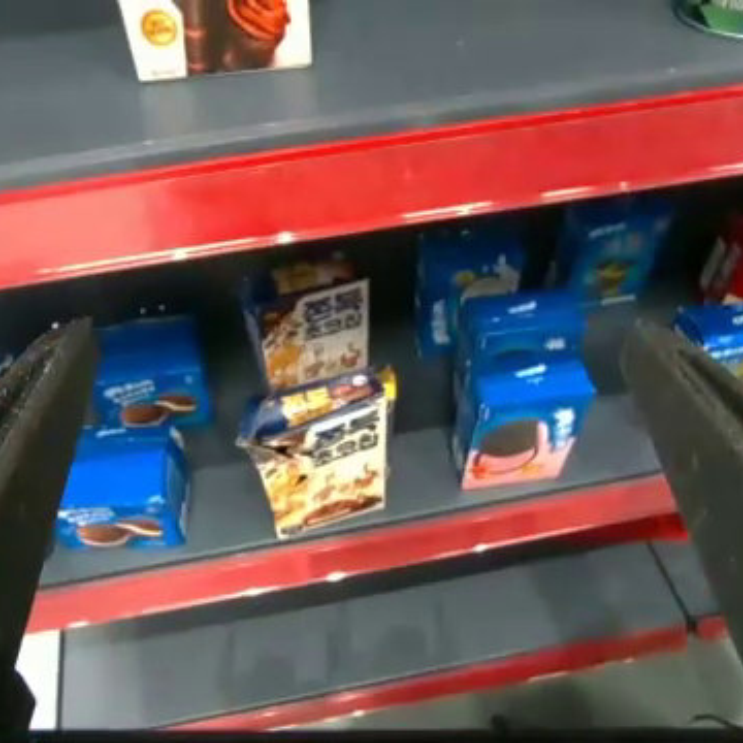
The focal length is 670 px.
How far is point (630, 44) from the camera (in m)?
0.326
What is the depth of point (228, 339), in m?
0.742
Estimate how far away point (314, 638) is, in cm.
95.6
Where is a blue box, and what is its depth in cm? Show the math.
Pixel: (126, 486)
Edge pixels: (121, 430), (121, 545)
Size in pixels = 545 - 430 = 115 px
Physical size ≈ 10.3 cm
Depth = focal length · physical size / size in pixels = 670 · 10.3 / 115 = 60.0 cm
